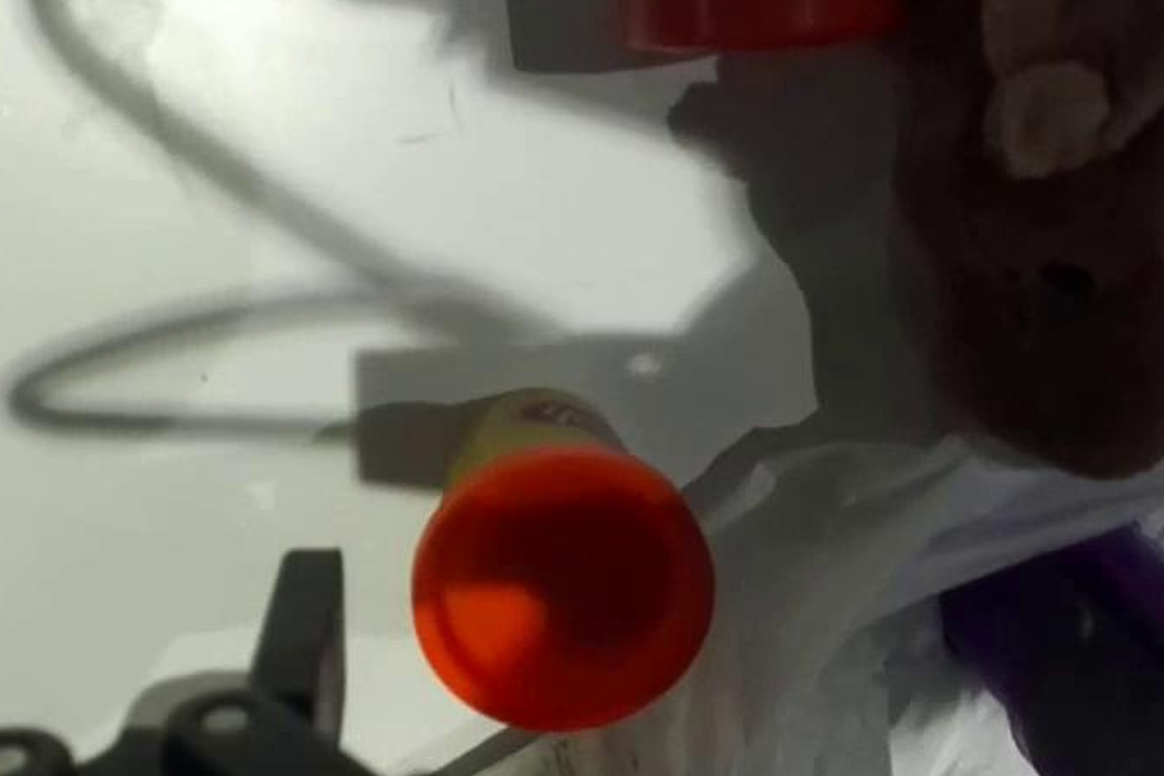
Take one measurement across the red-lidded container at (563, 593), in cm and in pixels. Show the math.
Actual size ~ 5.0 cm
Opposite edges: (423, 532), (712, 600)
Size in pixels = sqrt((712 - 423)**2 + (600 - 532)**2) = 297 px
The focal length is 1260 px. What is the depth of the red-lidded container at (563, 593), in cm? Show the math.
Depth = focal length * actual size / size in pixels = 1260 * 5.0 / 297 = 21.2 cm
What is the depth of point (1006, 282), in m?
0.204
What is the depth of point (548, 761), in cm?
26.4
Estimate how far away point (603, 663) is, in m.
0.214
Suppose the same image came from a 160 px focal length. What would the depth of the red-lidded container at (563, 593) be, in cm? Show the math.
Depth = focal length * actual size / size in pixels = 160 * 5.0 / 297 = 2.7 cm
